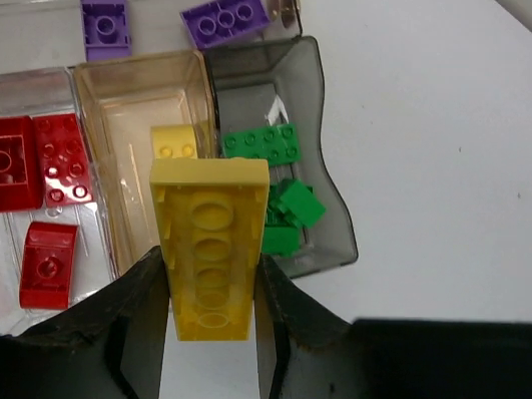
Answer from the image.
1. Is the pointing axis of your fingers within 4 cm of the green lego at (294, 202)? True or false?
False.
2. Left or right of the gripper: the purple round-sided lego at (106, 29)?
Left.
3. how far is the purple round-sided lego at (106, 29) in front of gripper along the direction its pointing
20.2 cm.
4. How far in front of the end effector tip, along its axis, is the green lego at (294, 202)?
9.9 cm.
